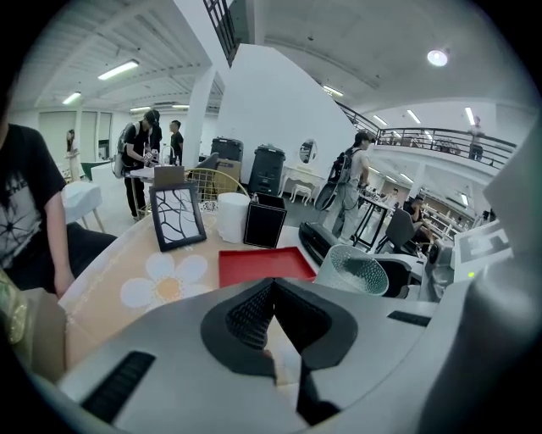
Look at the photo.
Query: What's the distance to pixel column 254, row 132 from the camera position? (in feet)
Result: 8.1
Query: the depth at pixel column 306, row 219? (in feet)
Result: 7.3
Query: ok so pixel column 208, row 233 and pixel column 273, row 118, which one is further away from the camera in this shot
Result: pixel column 273, row 118
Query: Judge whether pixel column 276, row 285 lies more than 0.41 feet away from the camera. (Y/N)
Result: N.
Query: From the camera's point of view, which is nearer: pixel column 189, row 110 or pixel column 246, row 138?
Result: pixel column 189, row 110
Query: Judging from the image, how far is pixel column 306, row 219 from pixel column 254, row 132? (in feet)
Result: 7.0
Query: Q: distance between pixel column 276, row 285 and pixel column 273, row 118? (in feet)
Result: 10.4
